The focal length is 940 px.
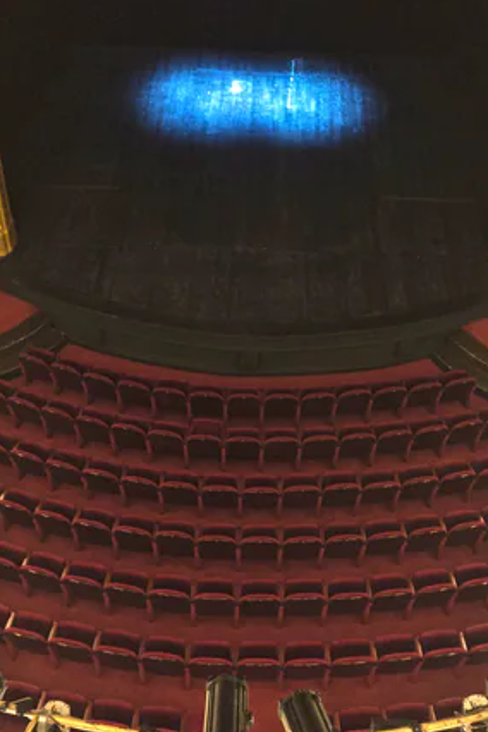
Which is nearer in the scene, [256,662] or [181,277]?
[256,662]

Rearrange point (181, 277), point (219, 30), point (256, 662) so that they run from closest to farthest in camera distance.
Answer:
point (256, 662), point (181, 277), point (219, 30)

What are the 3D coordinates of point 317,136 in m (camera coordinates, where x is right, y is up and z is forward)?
(0.62, 1.96, 7.98)

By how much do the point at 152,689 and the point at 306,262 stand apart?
3.24 metres

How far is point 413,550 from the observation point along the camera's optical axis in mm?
6271

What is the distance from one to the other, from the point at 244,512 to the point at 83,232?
8.25 ft

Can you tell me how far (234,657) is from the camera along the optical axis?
5.76 m

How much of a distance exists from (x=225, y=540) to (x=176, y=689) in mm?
955

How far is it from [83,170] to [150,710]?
4.22 m

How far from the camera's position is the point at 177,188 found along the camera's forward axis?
757cm

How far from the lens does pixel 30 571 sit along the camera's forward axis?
19.6 ft

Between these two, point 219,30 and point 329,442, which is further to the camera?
point 219,30

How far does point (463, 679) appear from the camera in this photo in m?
5.71

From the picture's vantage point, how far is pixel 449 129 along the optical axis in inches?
318

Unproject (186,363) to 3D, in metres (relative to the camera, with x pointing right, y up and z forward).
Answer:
(-0.42, 0.03, 6.86)

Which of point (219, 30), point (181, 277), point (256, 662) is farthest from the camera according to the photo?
point (219, 30)

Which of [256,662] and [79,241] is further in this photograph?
[79,241]

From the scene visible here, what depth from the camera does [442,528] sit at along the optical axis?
20.1 ft

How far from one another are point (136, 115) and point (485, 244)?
3.15 metres

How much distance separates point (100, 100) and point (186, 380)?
9.30ft

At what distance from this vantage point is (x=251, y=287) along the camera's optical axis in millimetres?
6986

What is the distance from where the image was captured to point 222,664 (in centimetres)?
569

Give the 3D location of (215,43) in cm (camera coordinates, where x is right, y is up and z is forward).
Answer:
(-26, 294, 847)
